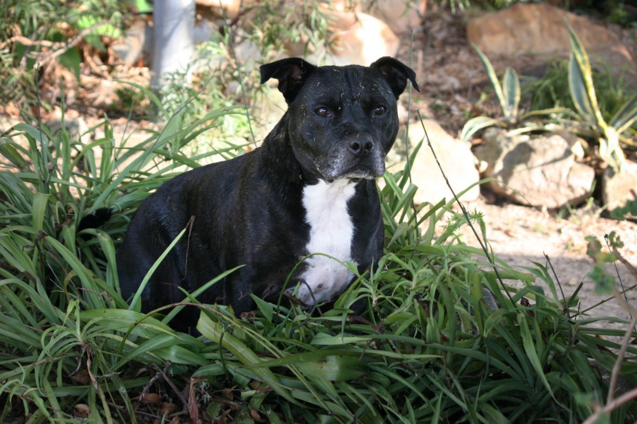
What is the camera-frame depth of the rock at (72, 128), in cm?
566.0
